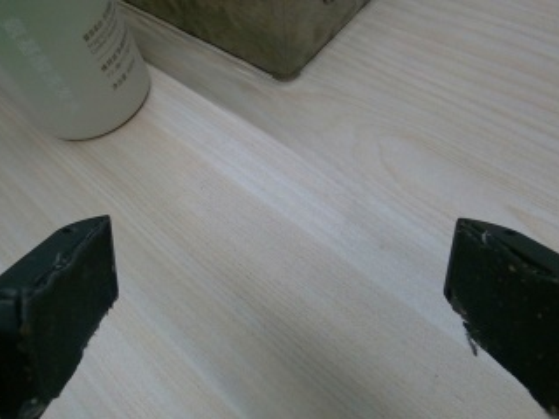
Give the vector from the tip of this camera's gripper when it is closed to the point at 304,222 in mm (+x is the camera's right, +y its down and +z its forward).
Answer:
(13, 0, 77)

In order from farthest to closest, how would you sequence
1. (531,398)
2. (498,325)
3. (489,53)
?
(489,53), (531,398), (498,325)

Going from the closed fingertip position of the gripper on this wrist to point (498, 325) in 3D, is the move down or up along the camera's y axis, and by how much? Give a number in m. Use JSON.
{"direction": "down", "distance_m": 0.017}

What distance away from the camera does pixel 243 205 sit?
19.6cm

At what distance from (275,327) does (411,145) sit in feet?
0.387

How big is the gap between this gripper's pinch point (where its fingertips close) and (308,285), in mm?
71

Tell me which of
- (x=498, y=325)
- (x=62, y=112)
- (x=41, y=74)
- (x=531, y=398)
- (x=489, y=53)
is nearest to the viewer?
(x=498, y=325)

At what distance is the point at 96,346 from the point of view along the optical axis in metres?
0.167

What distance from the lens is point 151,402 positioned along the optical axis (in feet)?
0.511

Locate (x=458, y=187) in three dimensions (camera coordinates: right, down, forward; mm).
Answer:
(87, -11, 195)

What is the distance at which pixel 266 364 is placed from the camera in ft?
0.529

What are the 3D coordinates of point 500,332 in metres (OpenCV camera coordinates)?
(0.044, 0.025, 0.080)

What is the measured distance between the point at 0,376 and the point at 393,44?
0.254m

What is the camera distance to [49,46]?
17.1 centimetres

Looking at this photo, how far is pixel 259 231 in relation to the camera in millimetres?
189

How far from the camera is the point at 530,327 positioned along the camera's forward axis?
0.073 meters

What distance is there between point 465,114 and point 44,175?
0.241 meters

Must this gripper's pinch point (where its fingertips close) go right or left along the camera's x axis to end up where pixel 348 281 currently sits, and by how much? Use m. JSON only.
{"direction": "right", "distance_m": 0.032}

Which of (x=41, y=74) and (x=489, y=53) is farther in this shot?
(x=489, y=53)

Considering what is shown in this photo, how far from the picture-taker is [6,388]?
0.194 feet

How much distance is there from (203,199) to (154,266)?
4.3 centimetres

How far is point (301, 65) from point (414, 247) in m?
0.126

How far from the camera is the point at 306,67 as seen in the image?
9.39 inches

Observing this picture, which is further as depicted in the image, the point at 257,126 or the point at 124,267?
the point at 257,126

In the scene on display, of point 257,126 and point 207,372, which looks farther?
point 257,126

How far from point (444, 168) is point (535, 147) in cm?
4.7

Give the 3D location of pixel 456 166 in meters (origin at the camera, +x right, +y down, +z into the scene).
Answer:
(0.089, -0.022, 0.200)
